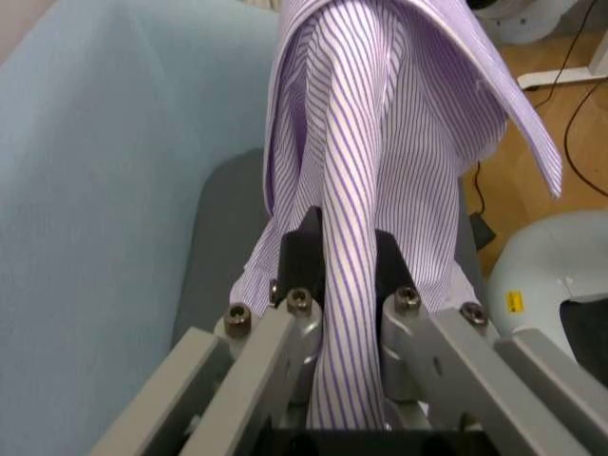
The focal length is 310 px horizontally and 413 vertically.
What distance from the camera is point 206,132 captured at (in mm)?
743

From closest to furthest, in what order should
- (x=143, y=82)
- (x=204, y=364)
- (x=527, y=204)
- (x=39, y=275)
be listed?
(x=204, y=364) < (x=39, y=275) < (x=143, y=82) < (x=527, y=204)

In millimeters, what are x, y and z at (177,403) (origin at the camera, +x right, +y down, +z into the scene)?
(-26, 27, 65)

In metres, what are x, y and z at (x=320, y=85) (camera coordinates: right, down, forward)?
(0.008, -0.045, 0.127)

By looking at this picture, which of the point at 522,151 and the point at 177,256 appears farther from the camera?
the point at 522,151

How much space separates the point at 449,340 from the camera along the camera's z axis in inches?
2.90

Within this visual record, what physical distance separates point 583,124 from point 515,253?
751 millimetres

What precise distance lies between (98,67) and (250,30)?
281 millimetres

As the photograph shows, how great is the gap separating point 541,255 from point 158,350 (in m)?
0.868

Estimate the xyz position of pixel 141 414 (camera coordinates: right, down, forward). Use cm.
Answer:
(-3.2, 2.8, 6.2)

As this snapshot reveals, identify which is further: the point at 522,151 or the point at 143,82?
the point at 522,151

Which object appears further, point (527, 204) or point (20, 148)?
point (527, 204)

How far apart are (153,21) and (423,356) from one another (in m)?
0.690

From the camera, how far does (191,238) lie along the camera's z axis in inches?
28.98

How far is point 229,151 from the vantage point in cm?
78.7

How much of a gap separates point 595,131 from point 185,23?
141.4 cm

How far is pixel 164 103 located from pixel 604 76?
1638 millimetres

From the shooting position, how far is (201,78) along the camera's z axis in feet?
2.174

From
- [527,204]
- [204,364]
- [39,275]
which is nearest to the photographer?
[204,364]

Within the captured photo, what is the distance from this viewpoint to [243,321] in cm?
9.0

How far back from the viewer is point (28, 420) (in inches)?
13.57

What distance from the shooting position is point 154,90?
629mm

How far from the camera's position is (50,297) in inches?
15.15
